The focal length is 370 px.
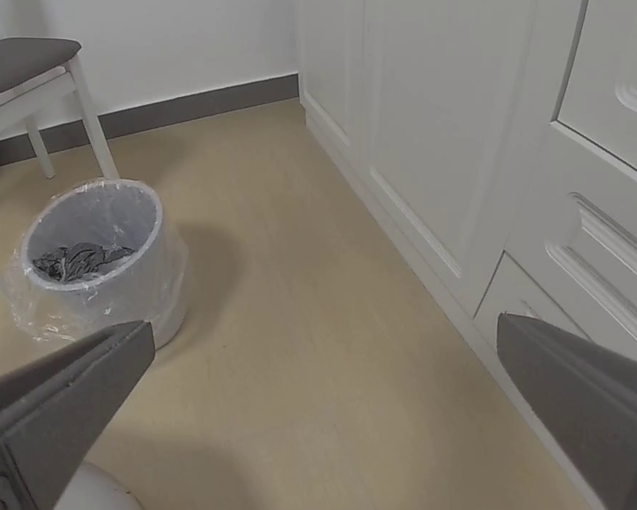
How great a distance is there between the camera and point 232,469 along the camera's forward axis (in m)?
0.533

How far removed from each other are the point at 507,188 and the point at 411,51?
24.1 cm

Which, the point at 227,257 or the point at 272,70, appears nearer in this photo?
the point at 227,257

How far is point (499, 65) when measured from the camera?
33.3cm

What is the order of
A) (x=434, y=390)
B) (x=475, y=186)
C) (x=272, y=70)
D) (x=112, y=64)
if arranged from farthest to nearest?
(x=272, y=70)
(x=112, y=64)
(x=434, y=390)
(x=475, y=186)

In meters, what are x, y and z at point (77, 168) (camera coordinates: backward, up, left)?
(-1.001, 0.223, 0.740)

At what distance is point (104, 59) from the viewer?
0.912 m

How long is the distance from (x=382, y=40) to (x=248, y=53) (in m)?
0.708

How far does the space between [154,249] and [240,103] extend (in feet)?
2.791

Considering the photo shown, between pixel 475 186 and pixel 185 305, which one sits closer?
pixel 475 186

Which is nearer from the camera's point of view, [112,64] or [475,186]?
[475,186]

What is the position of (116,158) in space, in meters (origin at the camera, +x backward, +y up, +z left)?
(-1.027, 0.262, 0.618)

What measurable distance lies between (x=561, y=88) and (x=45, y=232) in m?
0.719

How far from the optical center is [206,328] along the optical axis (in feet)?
2.249

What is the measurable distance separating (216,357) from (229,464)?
178 millimetres

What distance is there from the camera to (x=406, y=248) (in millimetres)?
736

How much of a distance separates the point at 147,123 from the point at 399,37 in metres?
0.946

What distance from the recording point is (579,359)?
7.1cm

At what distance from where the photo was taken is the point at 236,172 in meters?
0.977

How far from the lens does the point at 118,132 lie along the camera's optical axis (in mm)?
1094

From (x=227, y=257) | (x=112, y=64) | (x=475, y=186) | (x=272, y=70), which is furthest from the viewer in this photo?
(x=272, y=70)

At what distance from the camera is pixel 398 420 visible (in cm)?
57.4

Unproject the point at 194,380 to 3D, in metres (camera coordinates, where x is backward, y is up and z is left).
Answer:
(-0.622, -0.215, 0.202)
